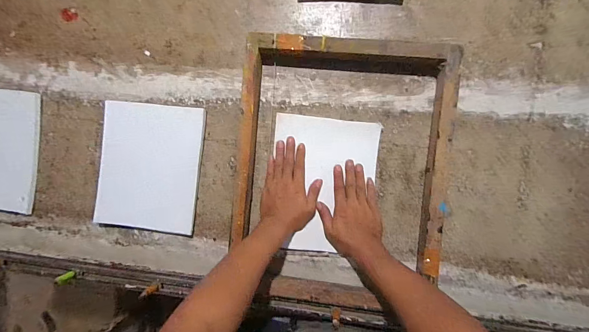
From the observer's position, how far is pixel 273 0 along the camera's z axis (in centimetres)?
61.4

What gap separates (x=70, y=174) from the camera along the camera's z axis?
2.188 feet

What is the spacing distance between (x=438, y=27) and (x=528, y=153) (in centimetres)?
29.2

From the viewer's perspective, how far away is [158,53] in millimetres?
645

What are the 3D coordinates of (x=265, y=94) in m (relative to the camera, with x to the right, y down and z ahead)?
(-0.061, -0.149, 0.625)

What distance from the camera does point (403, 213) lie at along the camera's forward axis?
0.604m

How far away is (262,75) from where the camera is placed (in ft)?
2.038

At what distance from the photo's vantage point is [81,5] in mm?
658

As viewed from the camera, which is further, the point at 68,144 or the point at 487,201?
the point at 68,144

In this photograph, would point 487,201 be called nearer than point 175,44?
Yes

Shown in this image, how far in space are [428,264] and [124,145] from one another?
25.77 inches

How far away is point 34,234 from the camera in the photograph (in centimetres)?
68.1

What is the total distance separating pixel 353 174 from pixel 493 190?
0.269 m

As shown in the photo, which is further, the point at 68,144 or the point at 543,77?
the point at 68,144

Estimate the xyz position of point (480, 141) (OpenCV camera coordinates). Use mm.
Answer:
(357, -47, 575)

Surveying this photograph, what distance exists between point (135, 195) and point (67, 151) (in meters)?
0.188

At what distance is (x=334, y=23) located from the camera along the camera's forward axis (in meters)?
0.602

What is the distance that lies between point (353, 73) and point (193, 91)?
34.0cm

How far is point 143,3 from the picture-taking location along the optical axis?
0.642 m

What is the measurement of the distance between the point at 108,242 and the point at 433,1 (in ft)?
2.754

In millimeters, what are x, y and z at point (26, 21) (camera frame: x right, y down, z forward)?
(-603, -323, 672)
